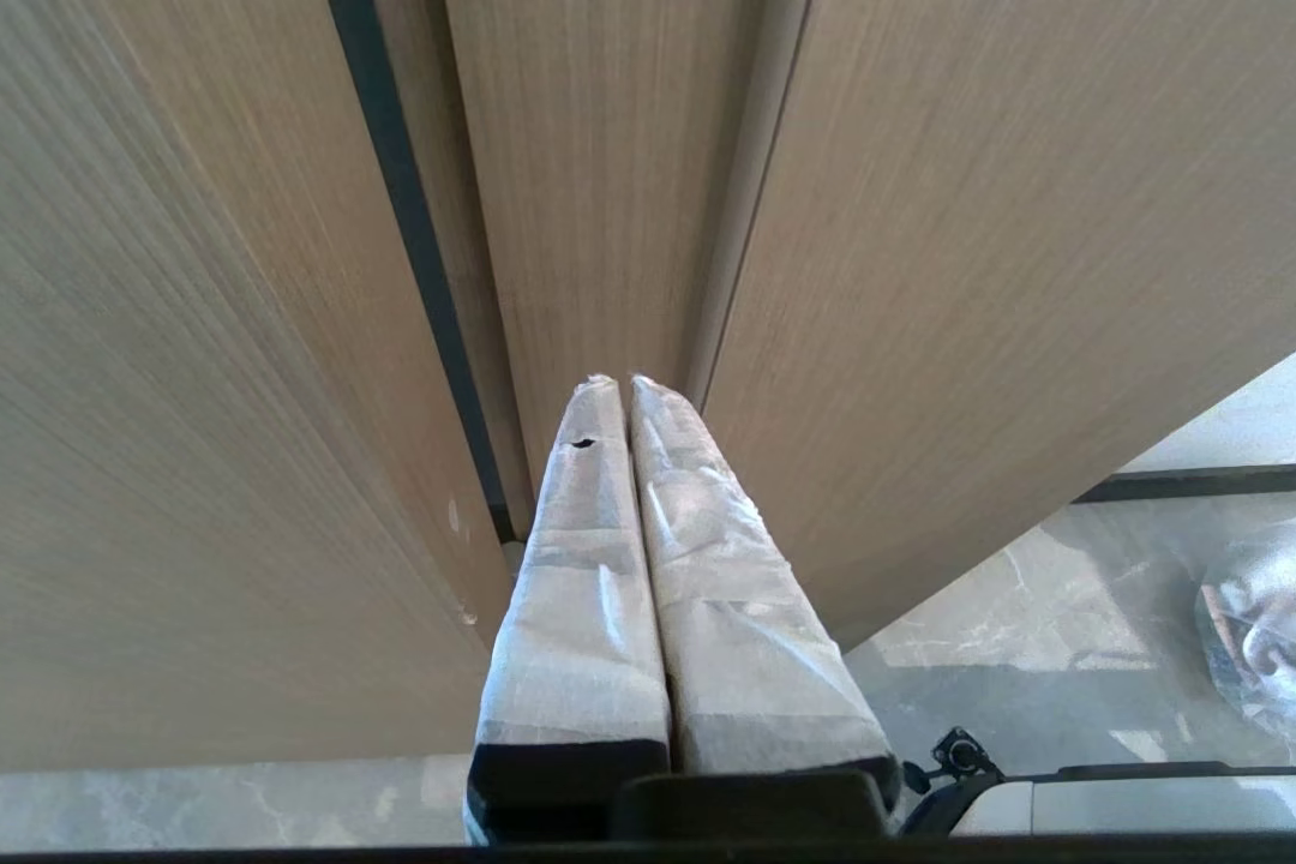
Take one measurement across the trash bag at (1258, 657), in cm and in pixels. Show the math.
Actual size ≈ 19.2 cm
Edges: (1258, 532), (1258, 725)
Size in pixels = 725 - 532 = 193 px
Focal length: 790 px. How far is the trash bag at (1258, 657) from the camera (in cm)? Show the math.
Distance from the camera = focal length * actual size / size in pixels = 790 * 19.2 / 193 = 78.6 cm
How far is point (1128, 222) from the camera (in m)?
0.172
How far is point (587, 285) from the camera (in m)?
0.196
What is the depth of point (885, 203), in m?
0.161
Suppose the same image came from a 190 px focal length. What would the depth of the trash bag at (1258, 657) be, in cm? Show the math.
Distance from the camera = focal length * actual size / size in pixels = 190 * 19.2 / 193 = 18.9 cm
